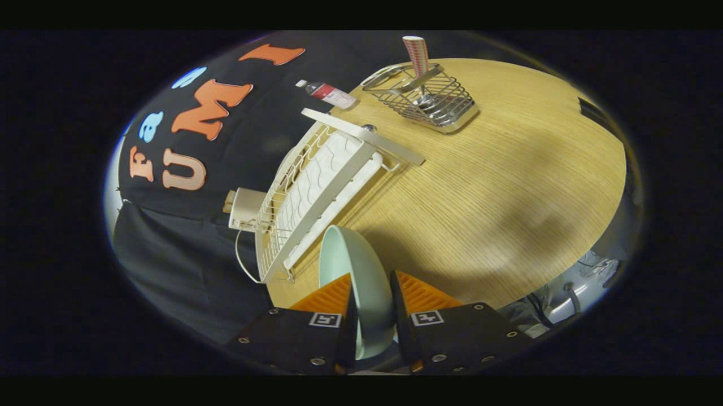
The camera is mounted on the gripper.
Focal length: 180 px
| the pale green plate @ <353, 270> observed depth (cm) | 11 |
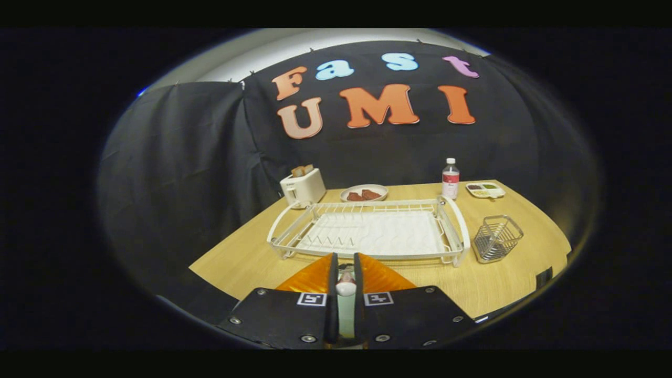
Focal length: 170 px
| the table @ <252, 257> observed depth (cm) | 43 |
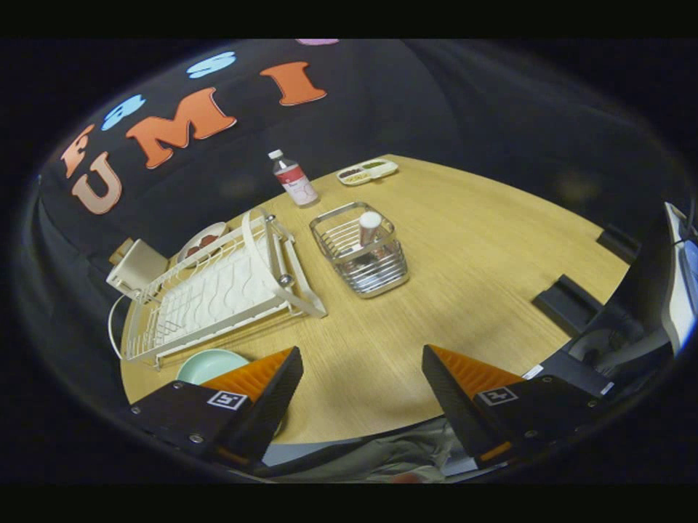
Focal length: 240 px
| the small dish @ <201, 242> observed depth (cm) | 60 |
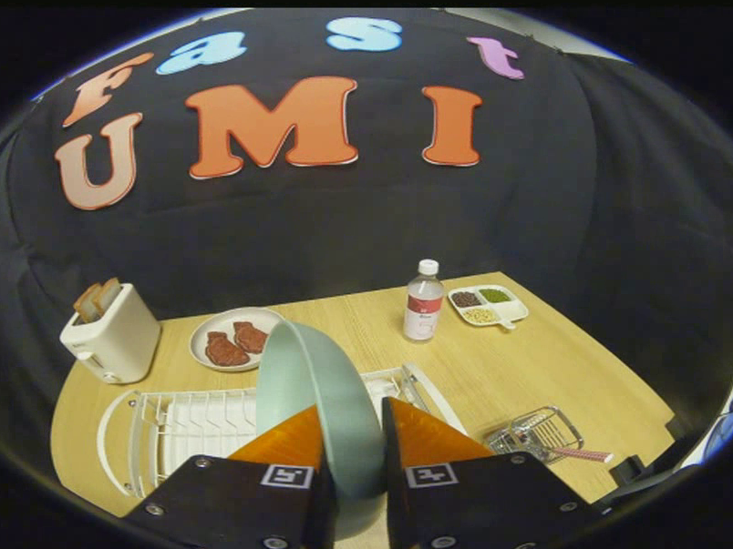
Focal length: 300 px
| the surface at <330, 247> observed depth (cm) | 68 |
